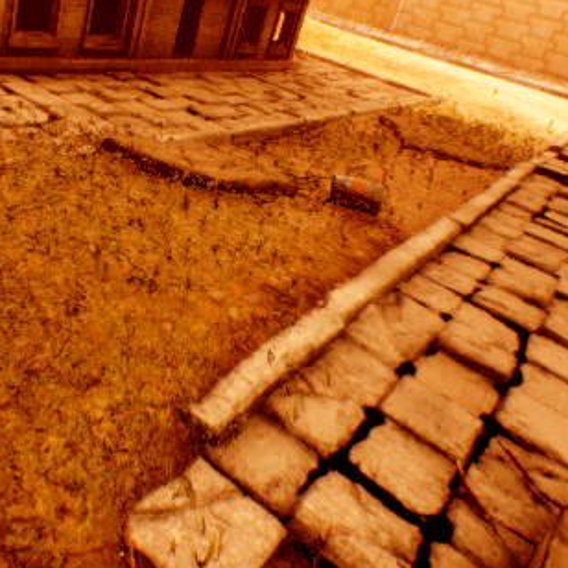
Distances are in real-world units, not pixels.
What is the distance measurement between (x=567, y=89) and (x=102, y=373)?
129 ft

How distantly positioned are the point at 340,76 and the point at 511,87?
10910 mm

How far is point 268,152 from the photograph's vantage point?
46.3 ft

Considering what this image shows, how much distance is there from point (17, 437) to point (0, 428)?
0.18 m

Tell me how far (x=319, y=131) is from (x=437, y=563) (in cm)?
1281

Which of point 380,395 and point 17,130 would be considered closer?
point 380,395

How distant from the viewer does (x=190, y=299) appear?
5.89 m

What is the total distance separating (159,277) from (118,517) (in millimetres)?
2540

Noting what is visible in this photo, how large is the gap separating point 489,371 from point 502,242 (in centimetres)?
480

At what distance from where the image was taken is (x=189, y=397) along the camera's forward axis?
16.3 ft

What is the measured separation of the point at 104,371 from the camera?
4.89 m

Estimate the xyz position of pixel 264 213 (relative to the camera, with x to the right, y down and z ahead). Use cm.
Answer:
(-33, -110, 884)

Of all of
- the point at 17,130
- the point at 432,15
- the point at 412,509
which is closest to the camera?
the point at 412,509

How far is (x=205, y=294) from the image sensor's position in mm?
6015

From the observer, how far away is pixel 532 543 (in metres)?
4.64

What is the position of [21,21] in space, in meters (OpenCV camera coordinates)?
(-8.52, -8.52, 17.08)

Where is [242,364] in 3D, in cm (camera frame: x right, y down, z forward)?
(-41, 68, 547)

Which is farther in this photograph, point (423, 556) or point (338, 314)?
point (338, 314)

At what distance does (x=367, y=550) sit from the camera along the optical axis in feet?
14.6

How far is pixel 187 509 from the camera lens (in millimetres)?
4225

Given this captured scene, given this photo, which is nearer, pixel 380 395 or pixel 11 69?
pixel 380 395

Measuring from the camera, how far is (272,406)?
5.33m

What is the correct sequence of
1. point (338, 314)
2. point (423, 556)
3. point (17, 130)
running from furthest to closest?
point (17, 130) > point (338, 314) > point (423, 556)
